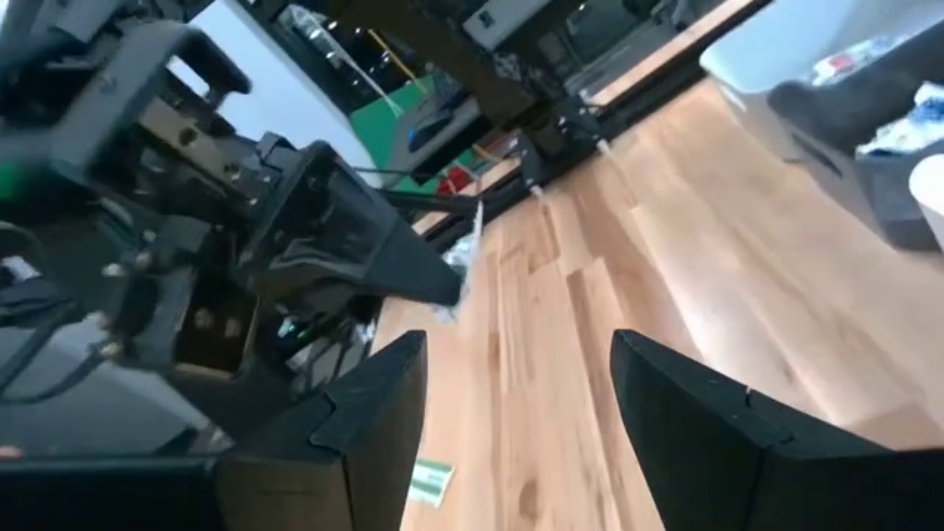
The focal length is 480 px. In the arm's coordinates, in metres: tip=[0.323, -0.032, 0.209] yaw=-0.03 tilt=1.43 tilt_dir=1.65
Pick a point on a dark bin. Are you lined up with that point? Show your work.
Dark bin: at (834, 115)
Where the gripper would land if it went straight down: below the image
Offset right in the image ≈ 0.191 m
Offset up in the image ≈ 0.282 m
Image right, in the arm's axes = (cos(yaw), sin(yaw)) = (cos(-0.03), sin(-0.03)) = (1.000, -0.030)
Image up, in the arm's axes = (-sin(yaw), cos(yaw)) = (0.030, 1.000)
Move = offset right * image right + offset up * image up = 0.191 * (1.000, -0.030) + 0.282 * (0.030, 1.000) = (0.199, 0.276) m
Target = tip + move = (0.323, -0.032) + (0.199, 0.276) = (0.522, 0.244) m
Length of the move = sqrt(0.199^2 + 0.276^2) = 0.340 m
Lined up (within 0.02 m)? 0.340 >= 0.02, so no
